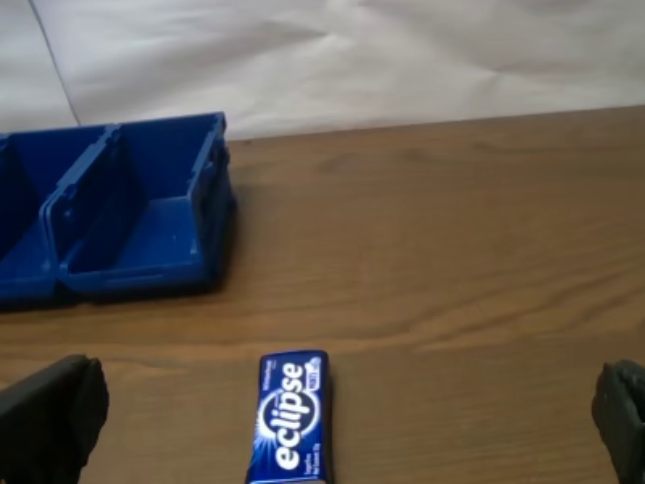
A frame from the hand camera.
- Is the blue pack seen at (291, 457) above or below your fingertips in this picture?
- In the picture, the blue pack seen at (291, 457) is below the fingertips.
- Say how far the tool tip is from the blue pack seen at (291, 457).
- 0.169 metres away.
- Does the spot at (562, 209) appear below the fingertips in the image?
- No.
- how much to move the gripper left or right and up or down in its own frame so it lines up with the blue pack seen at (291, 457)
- The gripper should go 0.031 metres left and 0.144 metres down.
